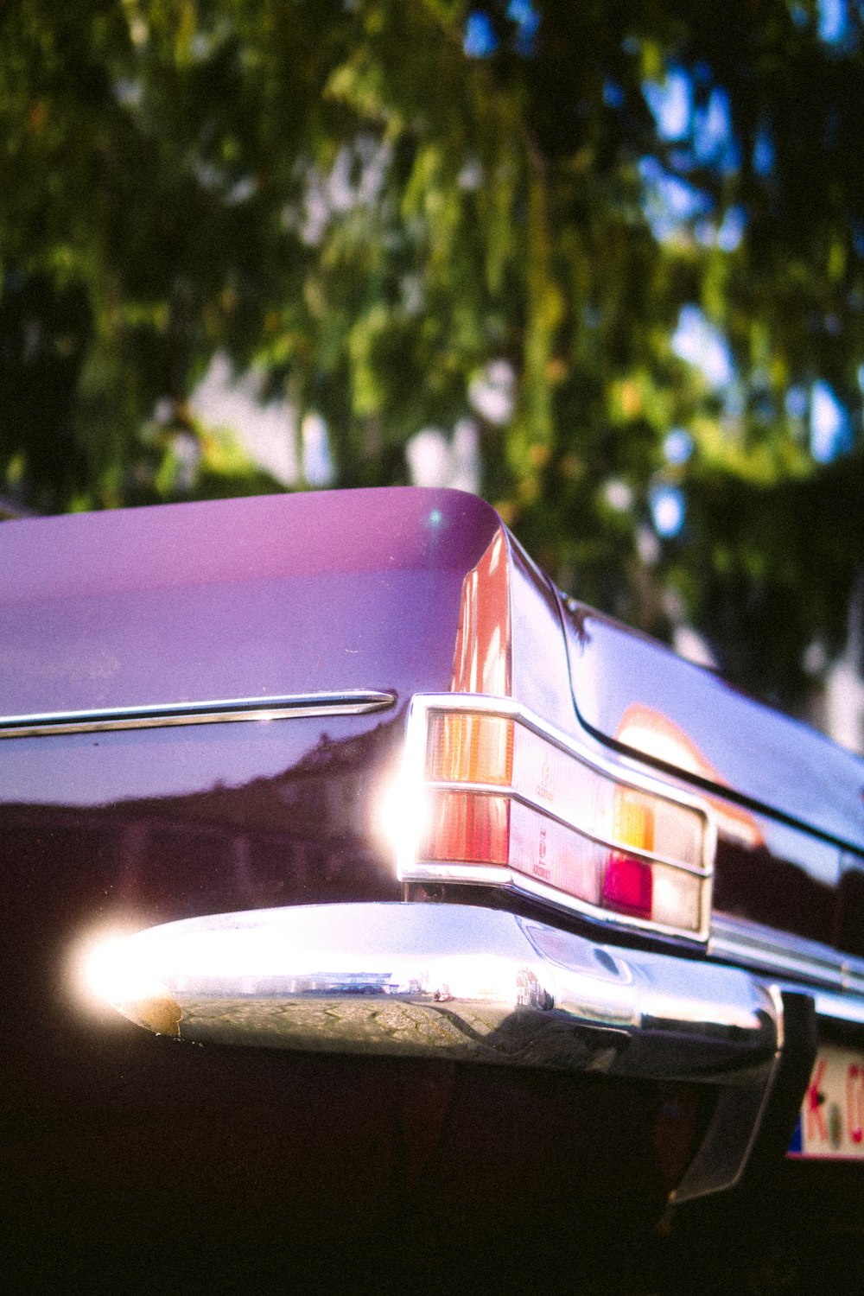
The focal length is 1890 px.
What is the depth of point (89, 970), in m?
1.740
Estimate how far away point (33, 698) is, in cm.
182.6
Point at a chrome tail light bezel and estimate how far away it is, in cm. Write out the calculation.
Position in the image: (547, 810)
Endpoints: (404, 759), (710, 886)
Apparent size = √((710 - 404)² + (886 - 759)²) = 331 px
True size ≈ 31.2 cm
Depth = focal length · true size / apparent size = 1890 · 31.2 / 331 = 178.2 cm
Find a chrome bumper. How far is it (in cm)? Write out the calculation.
Position in the image: (459, 1002)
Endpoints: (101, 950), (780, 1049)
Apparent size = √((780 - 101)² + (1049 - 950)²) = 686 px
True size ≈ 60.7 cm
Depth = focal length · true size / apparent size = 1890 · 60.7 / 686 = 167.2 cm
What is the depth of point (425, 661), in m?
1.771
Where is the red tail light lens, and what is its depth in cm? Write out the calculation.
Position in the image: (555, 821)
Endpoints: (414, 751), (708, 891)
Apparent size = √((708 - 414)² + (891 - 751)²) = 326 px
True size ≈ 31.9 cm
Depth = focal length · true size / apparent size = 1890 · 31.9 / 326 = 184.9 cm
